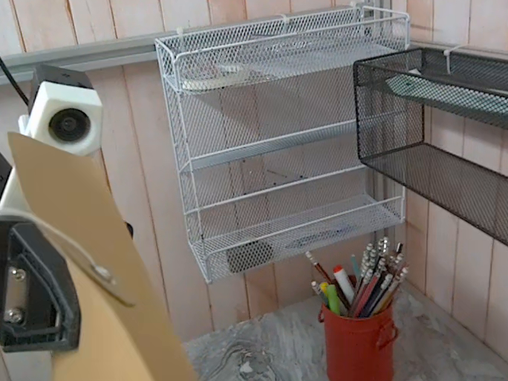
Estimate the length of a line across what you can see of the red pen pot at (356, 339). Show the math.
Physical span ≈ 8.8 cm
Edges: (325, 353), (392, 349)
Span in pixels = √((392 − 325)² + (353 − 349)²) = 67 px
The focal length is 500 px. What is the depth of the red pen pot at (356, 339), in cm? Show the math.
Distance = focal length × physical span / span in pixels = 500 × 8.8 / 67 = 65.7 cm
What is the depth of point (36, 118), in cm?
26.8
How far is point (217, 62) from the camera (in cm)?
63.5
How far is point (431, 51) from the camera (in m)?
0.672
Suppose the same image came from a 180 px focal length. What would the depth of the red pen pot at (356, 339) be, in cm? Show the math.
Distance = focal length × physical span / span in pixels = 180 × 8.8 / 67 = 23.6 cm
